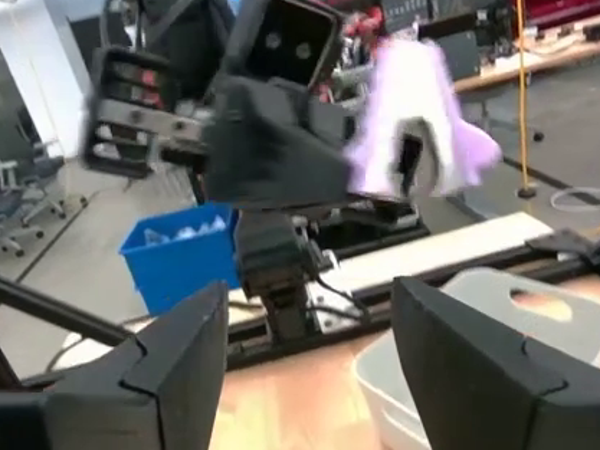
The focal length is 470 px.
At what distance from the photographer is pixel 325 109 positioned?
226 mm

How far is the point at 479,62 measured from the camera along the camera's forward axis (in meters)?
2.158

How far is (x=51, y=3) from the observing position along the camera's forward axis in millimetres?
4240

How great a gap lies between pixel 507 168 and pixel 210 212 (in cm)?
189.7

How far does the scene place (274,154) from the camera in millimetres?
185

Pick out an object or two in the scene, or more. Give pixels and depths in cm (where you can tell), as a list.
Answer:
- bin (505, 314)
- remover (413, 137): 15.2 cm

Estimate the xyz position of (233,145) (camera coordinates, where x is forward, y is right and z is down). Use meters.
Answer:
(0.197, -0.029, -0.034)

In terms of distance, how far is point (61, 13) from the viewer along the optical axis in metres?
4.286

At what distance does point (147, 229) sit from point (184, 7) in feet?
7.491

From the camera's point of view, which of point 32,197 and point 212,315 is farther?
point 32,197

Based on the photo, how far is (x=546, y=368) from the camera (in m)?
0.066

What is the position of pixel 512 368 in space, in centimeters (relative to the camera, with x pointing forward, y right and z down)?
(6.6, 2.9, 2.0)

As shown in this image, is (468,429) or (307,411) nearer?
(468,429)

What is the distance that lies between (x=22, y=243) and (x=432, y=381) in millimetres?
4359

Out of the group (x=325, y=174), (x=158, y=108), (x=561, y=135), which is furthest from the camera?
(x=561, y=135)

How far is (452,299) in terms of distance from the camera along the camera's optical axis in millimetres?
93

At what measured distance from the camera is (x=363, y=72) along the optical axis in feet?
6.547

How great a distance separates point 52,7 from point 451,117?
5206 mm
